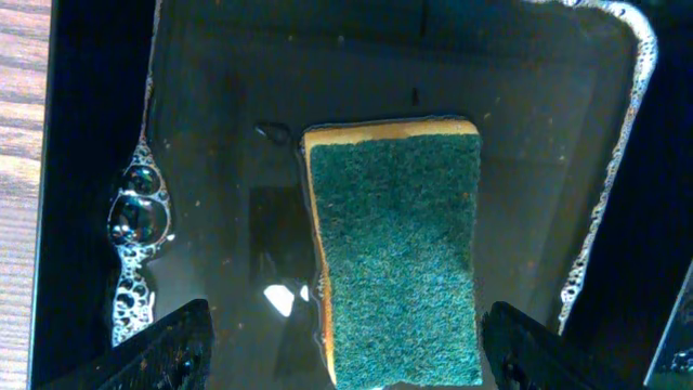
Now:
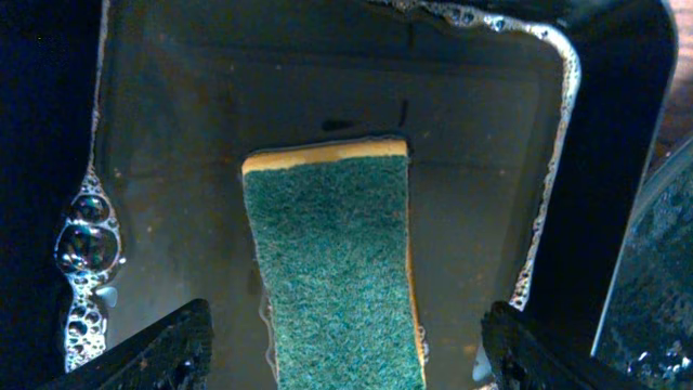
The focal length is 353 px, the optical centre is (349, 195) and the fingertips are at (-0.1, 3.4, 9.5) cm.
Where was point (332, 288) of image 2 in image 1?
[391, 269]
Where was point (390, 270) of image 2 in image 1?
[455, 253]
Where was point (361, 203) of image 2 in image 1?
[429, 183]
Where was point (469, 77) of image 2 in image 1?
[536, 59]
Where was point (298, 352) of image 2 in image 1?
[355, 333]
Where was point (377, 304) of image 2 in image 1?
[437, 288]
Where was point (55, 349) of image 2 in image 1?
[103, 320]
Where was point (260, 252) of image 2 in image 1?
[323, 230]
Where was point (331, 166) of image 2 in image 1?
[400, 143]
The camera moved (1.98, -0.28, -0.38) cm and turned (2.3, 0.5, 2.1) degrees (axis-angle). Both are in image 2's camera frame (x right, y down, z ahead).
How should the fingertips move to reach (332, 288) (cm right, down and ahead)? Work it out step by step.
In image 1: (391, 269)
Lens distortion: small
Without the rotation = (391, 269) rotated by (-2.3, -0.5, -2.1) degrees = (391, 282)
Shift in x = 391 - 332 = 59 px
Pixels from centre = 391 - 349 = 42 px
Depth = (focal length · move right - pixels from centre · move ahead) / shift = (353 · 1.98 - 42 · (-0.38)) / 59 = (698.94 - (-15.96)) / 59 = 714.9 / 59 = 12.1 cm
Right of the camera = (x - centre x) · depth / focal length = (332 - 349) · 12.1 / 353 = -0.6 cm
Down from the camera = (y - centre y) · depth / focal length = (288 - 195) · 12.1 / 353 = 3.2 cm
Offset = (right, down, depth) - fingertips = (-0.6, 3.2, 12.1) - (-0.1, 3.4, 9.5) = (-0.5, -0.2, 2.6) cm
Is that point where the fingertips would close? no
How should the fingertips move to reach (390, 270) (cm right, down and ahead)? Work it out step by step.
In image 1: (455, 253)
Lens distortion: small
Without the rotation = (455, 253) rotated by (-2.3, -0.5, -2.1) degrees = (455, 264)
Shift in x = 455 - 390 = 65 px
Pixels from centre = 455 - 349 = 106 px
Depth = (focal length · move right - pixels from centre · move ahead) / shift = (353 · 1.98 - 106 · (-0.38)) / 65 = (698.94 - (-40.28)) / 65 = 739.22 / 65 = 11.4 cm
Right of the camera = (x - centre x) · depth / focal length = (390 - 349) · 11.4 / 353 = 1.3 cm
Down from the camera = (y - centre y) · depth / focal length = (270 - 195) · 11.4 / 353 = 2.4 cm
Offset = (right, down, depth) - fingertips = (1.3, 2.4, 11.4) - (-0.1, 3.4, 9.5) = (1.4, -1.0, 1.9) cm
Is that point where the fingertips would close? no
